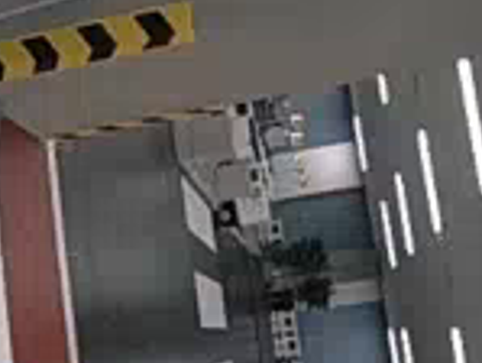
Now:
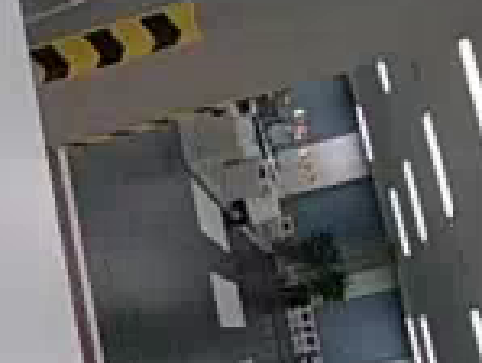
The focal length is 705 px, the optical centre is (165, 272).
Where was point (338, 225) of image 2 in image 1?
[327, 232]
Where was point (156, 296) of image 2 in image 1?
[138, 293]
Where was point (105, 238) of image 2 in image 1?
[89, 232]
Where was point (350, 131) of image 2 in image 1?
[347, 139]
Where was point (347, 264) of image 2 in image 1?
[334, 271]
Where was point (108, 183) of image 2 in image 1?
[96, 176]
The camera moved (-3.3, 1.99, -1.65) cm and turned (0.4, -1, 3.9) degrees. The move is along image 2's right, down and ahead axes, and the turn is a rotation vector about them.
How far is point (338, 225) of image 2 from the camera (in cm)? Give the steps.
Match in image 1: (327, 232)
Lens distortion: small
With the camera's turn undone = (327, 232) rotated by (-0.4, 1, -3.9) degrees = (337, 225)
Shift in x = 337 - 338 = -1 px, too small to triangulate
Depth ≈ 1166.8 cm
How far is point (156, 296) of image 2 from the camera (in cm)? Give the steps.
Match in image 1: (138, 293)
Lens distortion: small
With the camera's turn undone = (138, 293) rotated by (-0.4, 1, -3.9) degrees = (152, 299)
Shift in x = 152 - 156 = -4 px, too small to triangulate
Depth ≈ 453.8 cm
